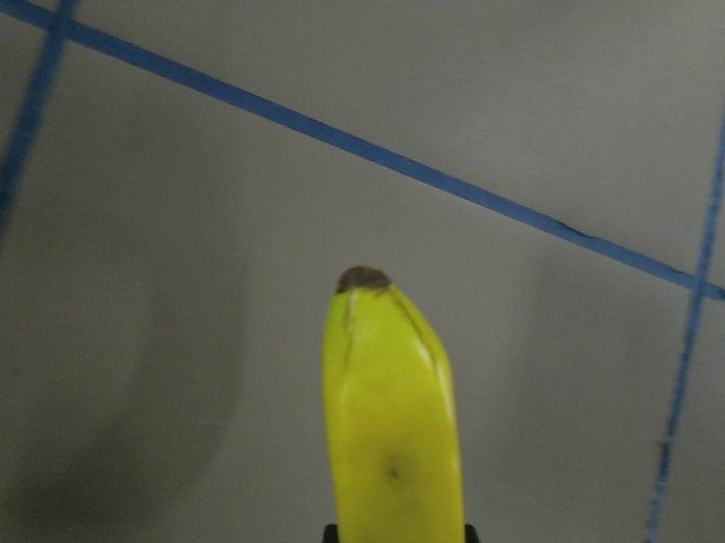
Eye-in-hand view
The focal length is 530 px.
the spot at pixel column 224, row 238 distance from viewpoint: 27 cm
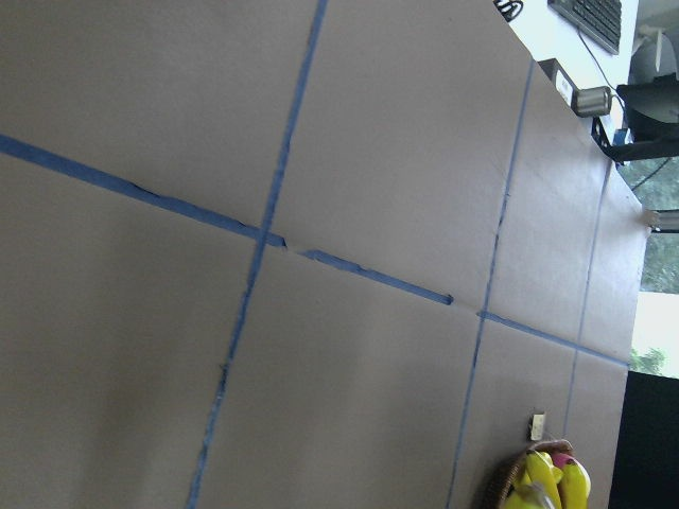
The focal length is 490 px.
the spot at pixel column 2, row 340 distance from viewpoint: 28 cm
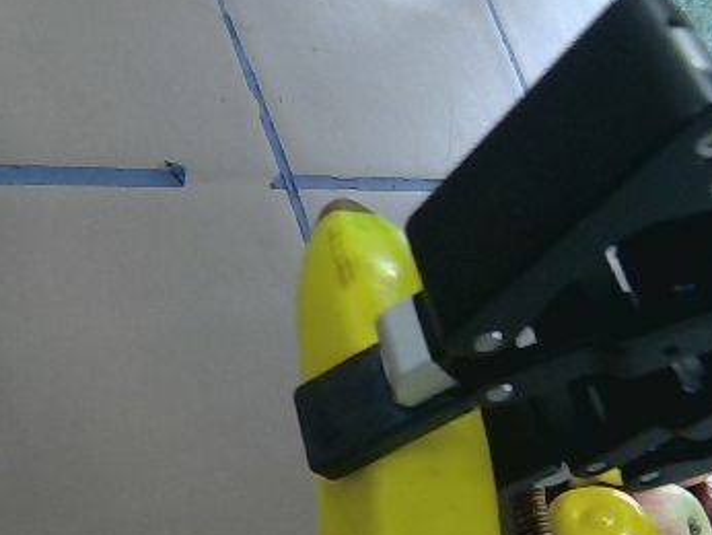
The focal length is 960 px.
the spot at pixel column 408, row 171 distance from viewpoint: 70 cm
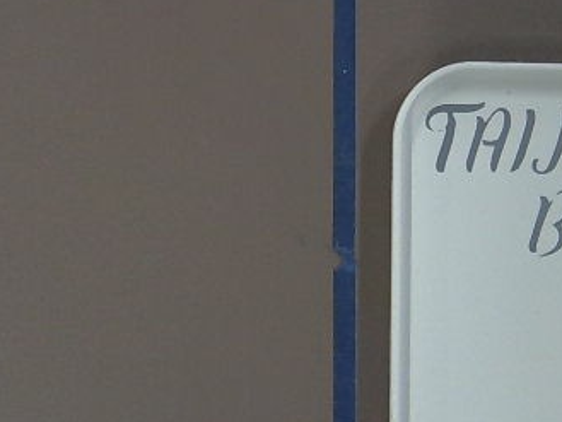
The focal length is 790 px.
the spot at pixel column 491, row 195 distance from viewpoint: 37 cm
